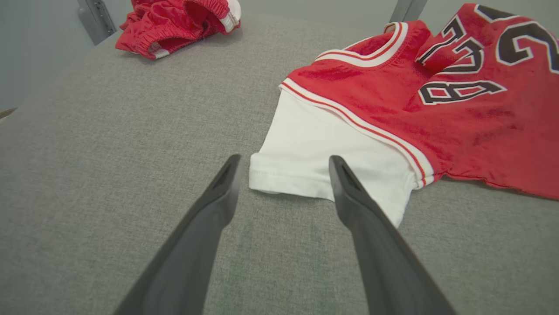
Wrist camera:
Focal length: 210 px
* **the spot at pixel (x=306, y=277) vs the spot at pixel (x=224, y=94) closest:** The spot at pixel (x=306, y=277).
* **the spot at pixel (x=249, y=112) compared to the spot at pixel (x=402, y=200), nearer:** The spot at pixel (x=402, y=200).
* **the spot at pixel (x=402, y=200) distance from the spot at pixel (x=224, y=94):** 0.188 m.
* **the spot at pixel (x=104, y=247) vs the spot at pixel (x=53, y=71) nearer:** The spot at pixel (x=104, y=247).
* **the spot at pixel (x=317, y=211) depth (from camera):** 0.160 m.
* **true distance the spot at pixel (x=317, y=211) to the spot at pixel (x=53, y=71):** 0.824 m.
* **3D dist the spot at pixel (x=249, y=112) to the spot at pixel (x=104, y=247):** 0.153 m.
